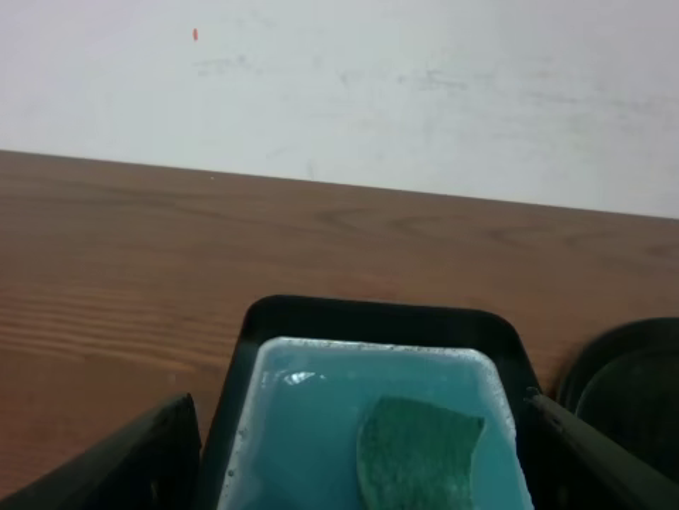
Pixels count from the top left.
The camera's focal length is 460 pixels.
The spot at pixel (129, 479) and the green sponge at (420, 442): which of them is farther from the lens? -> The green sponge at (420, 442).
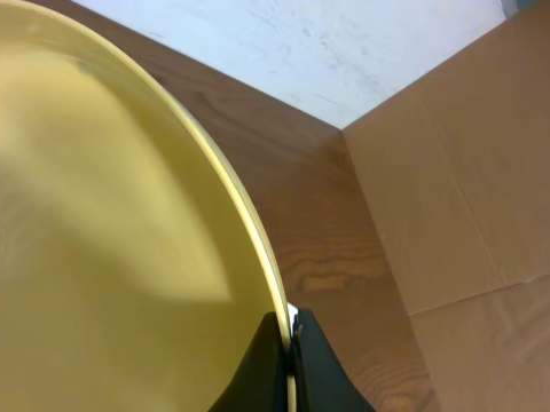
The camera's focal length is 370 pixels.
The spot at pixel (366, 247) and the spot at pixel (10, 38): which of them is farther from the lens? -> The spot at pixel (366, 247).
